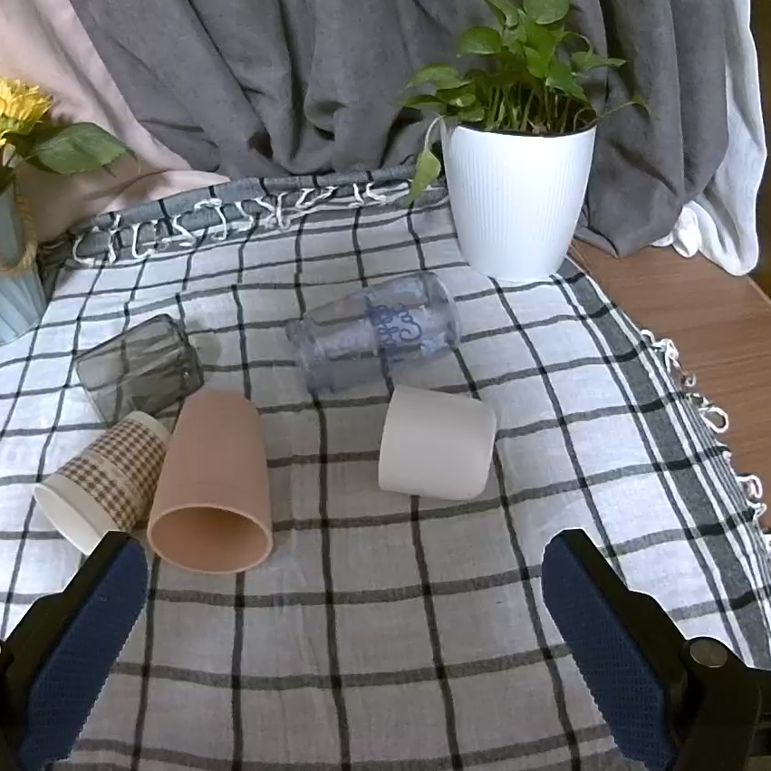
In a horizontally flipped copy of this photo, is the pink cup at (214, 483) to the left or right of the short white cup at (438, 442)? right
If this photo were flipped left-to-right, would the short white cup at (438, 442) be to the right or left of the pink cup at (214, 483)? left
